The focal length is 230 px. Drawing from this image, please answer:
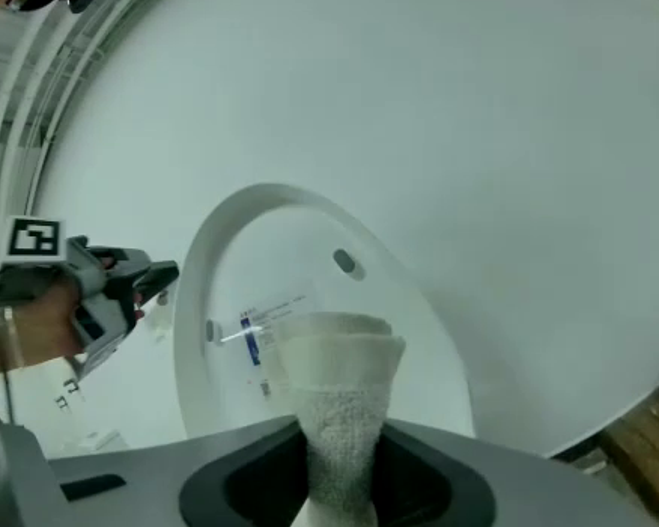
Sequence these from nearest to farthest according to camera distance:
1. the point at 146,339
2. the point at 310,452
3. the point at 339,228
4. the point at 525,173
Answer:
the point at 310,452 → the point at 339,228 → the point at 525,173 → the point at 146,339

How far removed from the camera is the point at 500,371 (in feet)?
1.289

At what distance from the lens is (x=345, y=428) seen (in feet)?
0.228

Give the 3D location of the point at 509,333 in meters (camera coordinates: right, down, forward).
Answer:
(0.382, 0.134, 0.387)

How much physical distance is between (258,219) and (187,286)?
17.3 centimetres

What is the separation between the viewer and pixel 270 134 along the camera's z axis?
0.506 m

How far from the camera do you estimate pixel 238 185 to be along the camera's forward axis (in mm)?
536

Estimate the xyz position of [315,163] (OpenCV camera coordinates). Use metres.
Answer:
(-0.031, -0.214, 0.482)

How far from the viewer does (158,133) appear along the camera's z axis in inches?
24.03

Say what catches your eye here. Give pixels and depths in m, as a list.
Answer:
- folded white cloth [334, 416]: 0.071 m
- lid [306, 280]: 0.337 m

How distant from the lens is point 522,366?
0.377 metres

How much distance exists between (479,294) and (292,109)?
56.7 centimetres

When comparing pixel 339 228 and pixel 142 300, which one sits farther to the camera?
pixel 142 300

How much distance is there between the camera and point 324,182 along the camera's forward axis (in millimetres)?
479

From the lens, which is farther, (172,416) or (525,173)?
(172,416)

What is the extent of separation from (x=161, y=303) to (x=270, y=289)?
15.96 inches

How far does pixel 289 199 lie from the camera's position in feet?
1.162

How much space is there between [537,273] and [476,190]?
212 mm
